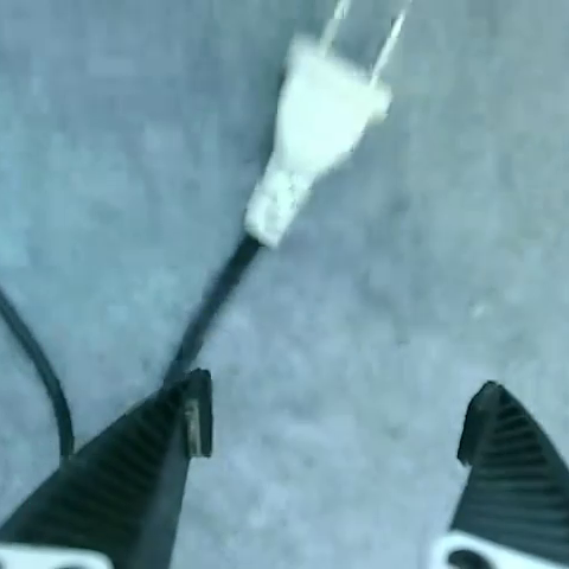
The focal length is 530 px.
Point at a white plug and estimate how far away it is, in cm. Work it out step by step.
Pixel: (330, 100)
Edges: (277, 113), (362, 135)
Span in pixels = sqrt((362 - 277)^2 + (135 - 113)^2) = 88 px
Real span ≈ 1.9 cm
Depth = focal length * real span / span in pixels = 530 * 1.9 / 88 = 11.4 cm
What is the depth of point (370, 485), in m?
0.143
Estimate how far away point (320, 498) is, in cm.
14.3
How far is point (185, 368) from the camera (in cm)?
13.3
